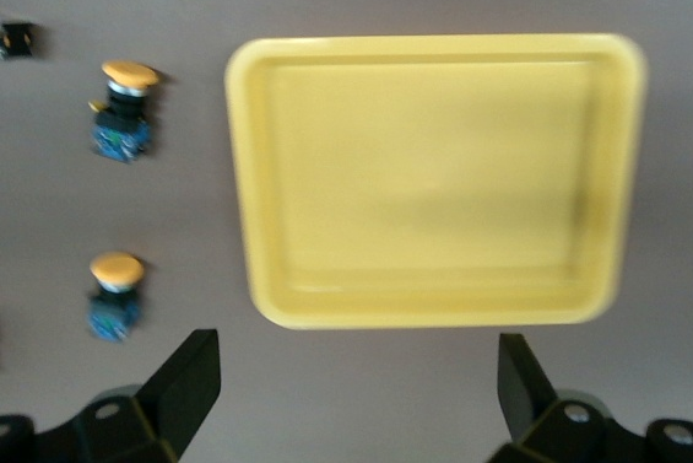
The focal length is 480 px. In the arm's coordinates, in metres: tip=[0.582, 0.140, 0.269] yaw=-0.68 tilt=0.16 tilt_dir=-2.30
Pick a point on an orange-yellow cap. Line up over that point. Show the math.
Orange-yellow cap: at (126, 73)
Spot straight below the gripper: (382, 153)
Offset right in the picture ≈ -0.203 m
Offset up in the picture ≈ 0.075 m
Picture right, in the arm's axes = (cos(yaw), sin(yaw)) = (cos(-0.68), sin(-0.68)) = (0.778, -0.629)
Picture up, in the arm's axes = (-sin(yaw), cos(yaw)) = (0.629, 0.778)
Move = offset right * picture right + offset up * picture up = -0.203 * (0.778, -0.629) + 0.075 * (0.629, 0.778) = (-0.111, 0.186) m
New position = tip + move = (0.582, 0.140) + (-0.111, 0.186) = (0.471, 0.326) m
Length of the move = sqrt((-0.111)^2 + 0.186^2) = 0.217 m
Lined up already (within 0.02 m)? 0.217 >= 0.02, so no
